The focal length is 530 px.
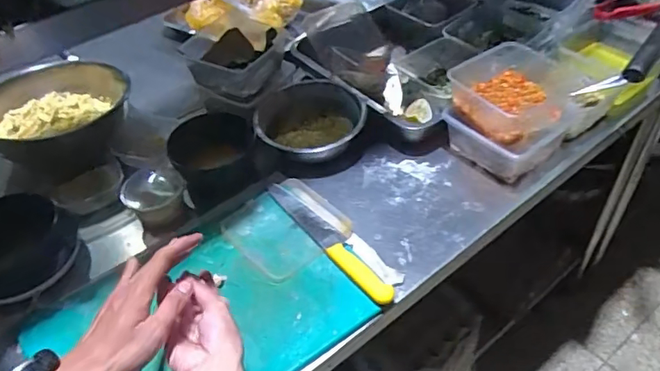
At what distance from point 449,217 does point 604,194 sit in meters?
0.87

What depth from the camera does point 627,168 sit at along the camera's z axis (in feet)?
4.30

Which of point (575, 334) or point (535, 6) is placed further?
point (575, 334)

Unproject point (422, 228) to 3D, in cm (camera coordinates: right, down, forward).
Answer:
(14.5, 6.8, 82.2)

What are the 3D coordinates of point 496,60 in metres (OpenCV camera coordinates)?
(0.309, -0.232, 0.976)

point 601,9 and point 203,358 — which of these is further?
point 601,9

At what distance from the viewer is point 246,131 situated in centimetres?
93.4

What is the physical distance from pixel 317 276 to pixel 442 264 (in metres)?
0.18

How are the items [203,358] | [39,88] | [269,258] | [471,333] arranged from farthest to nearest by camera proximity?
1. [471,333]
2. [39,88]
3. [269,258]
4. [203,358]

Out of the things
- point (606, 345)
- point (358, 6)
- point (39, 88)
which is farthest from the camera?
point (606, 345)

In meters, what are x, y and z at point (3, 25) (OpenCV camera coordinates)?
(-0.314, -0.154, 0.506)

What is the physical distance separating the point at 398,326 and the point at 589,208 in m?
0.66

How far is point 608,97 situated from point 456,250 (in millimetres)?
457

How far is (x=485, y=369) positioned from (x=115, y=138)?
115.0 cm

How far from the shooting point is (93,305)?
0.73m

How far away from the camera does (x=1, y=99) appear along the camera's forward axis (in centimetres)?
96.7

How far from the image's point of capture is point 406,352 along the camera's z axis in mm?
1319

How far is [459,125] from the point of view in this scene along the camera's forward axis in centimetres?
89.8

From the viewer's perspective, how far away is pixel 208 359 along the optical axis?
0.49 meters

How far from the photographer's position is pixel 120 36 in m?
1.22

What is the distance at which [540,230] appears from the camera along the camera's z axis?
159.0 cm

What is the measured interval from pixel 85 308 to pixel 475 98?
0.66 m

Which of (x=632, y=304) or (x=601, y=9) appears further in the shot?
(x=632, y=304)
